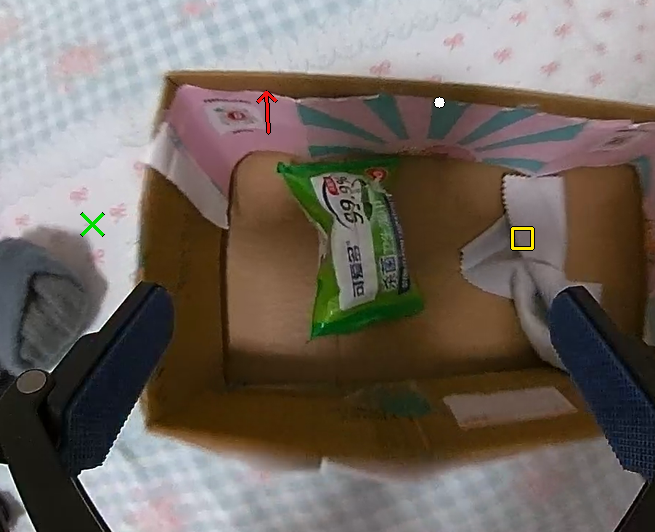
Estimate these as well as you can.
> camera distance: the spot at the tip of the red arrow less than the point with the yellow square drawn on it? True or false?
true
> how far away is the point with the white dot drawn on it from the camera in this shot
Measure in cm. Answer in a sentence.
The range from the camera to the point with the white dot drawn on it is 19.5 centimetres.
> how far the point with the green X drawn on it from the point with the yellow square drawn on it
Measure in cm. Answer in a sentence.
Measured in 3D, the distance from the point with the green X drawn on it to the point with the yellow square drawn on it is 29.3 centimetres.
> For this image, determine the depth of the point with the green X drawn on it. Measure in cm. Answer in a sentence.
The z-distance from the camera to the point with the green X drawn on it is 29.5 centimetres.
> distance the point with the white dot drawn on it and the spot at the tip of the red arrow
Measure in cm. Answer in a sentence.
The point with the white dot drawn on it and the spot at the tip of the red arrow are 8.2 centimetres apart.
